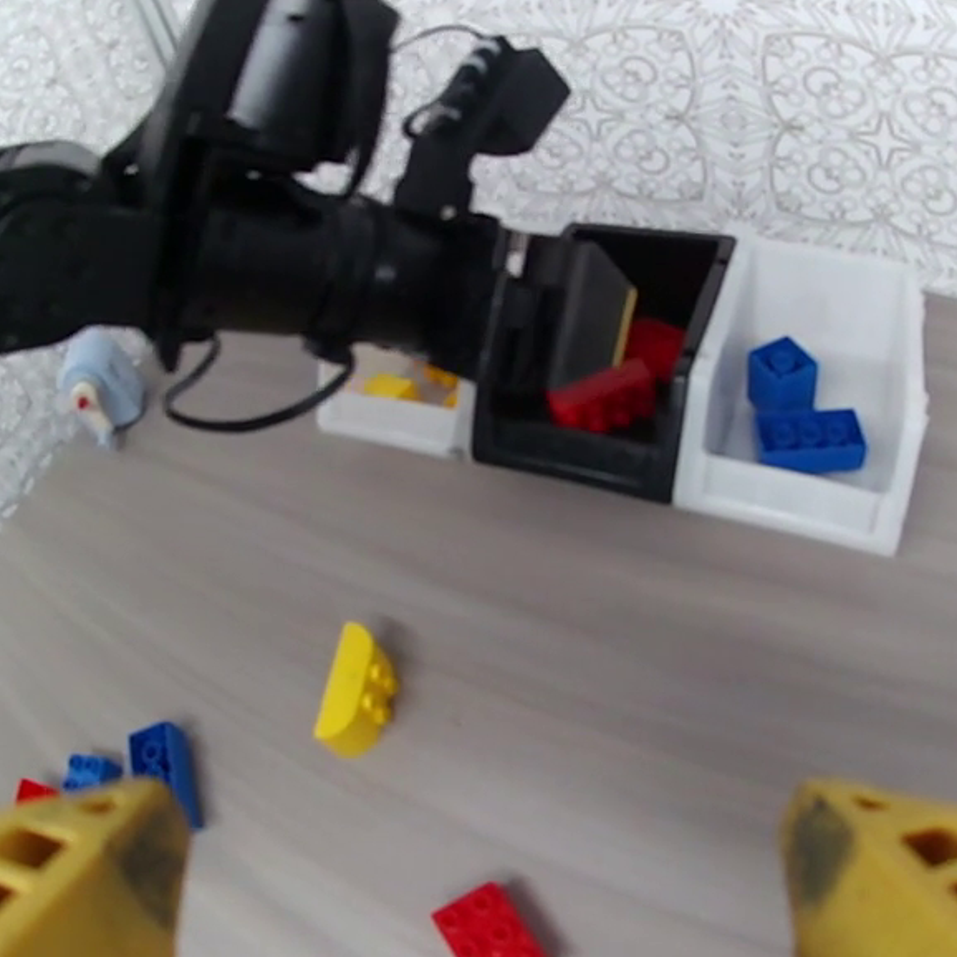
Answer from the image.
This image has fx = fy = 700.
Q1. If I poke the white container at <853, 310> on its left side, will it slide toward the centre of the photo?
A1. no

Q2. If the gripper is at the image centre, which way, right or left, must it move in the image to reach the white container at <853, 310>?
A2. right

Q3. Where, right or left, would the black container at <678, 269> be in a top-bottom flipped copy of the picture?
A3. right

